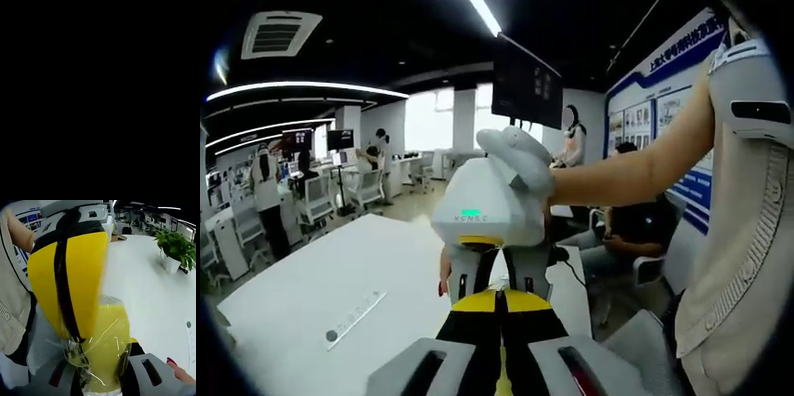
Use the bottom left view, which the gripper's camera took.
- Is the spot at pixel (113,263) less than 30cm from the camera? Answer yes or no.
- No.
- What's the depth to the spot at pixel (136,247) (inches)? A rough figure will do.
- 31in.
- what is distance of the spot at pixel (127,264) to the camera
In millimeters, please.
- 597mm.
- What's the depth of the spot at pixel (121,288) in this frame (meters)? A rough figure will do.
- 0.46m.
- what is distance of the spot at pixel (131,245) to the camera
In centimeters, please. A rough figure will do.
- 84cm.
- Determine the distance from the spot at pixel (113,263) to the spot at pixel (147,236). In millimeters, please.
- 1278mm.
